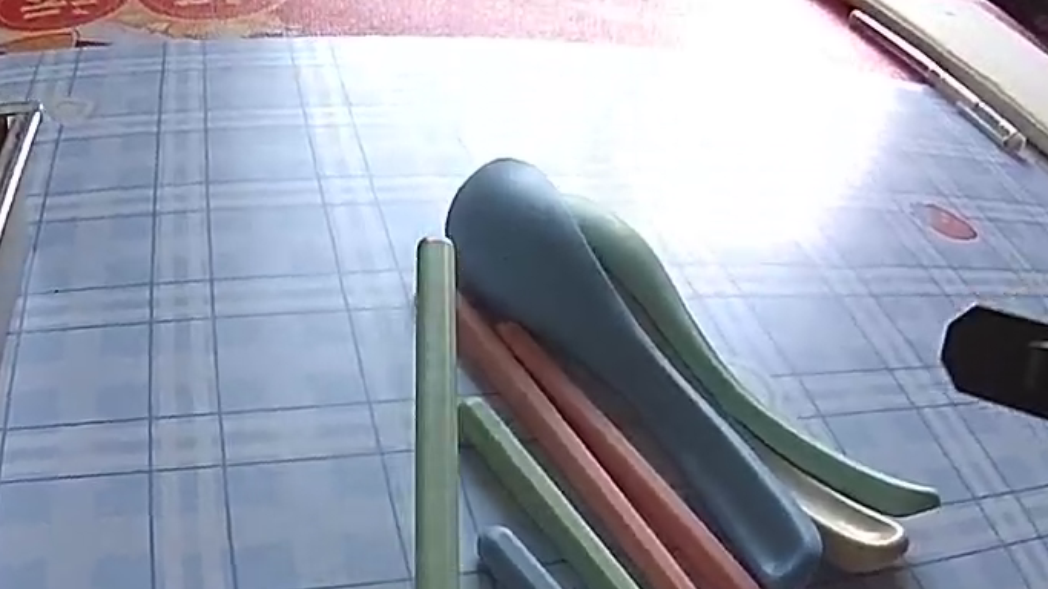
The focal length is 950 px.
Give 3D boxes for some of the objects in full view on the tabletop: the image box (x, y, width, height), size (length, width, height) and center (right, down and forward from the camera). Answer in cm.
- white spoon: [764, 452, 144, 122], [3.5, 1.6, 1.7], [7.0, 5.0, 20.3] cm

